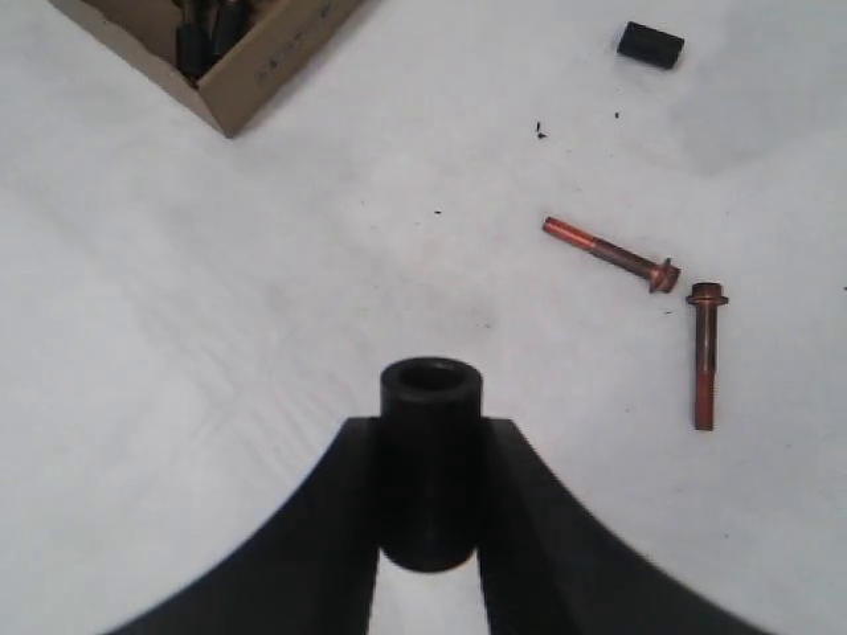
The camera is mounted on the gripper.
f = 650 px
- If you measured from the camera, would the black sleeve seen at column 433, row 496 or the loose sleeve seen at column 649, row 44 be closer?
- Looks like the black sleeve.
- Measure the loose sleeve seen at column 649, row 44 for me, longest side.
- 3.4 cm.
